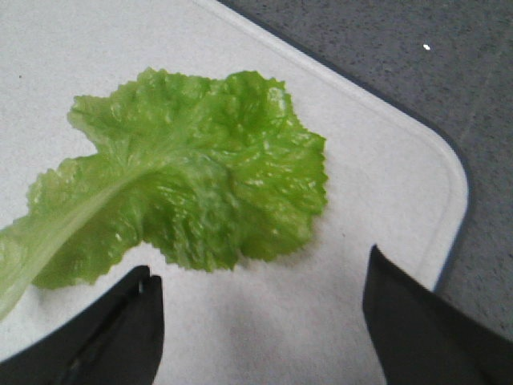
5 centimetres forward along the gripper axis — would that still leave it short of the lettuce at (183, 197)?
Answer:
yep
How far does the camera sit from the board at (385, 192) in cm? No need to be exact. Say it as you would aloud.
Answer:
twenty-two centimetres
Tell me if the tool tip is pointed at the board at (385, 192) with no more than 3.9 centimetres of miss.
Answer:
nope
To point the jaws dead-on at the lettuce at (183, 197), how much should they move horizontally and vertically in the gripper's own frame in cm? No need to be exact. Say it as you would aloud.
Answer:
four centimetres to the left; zero centimetres up
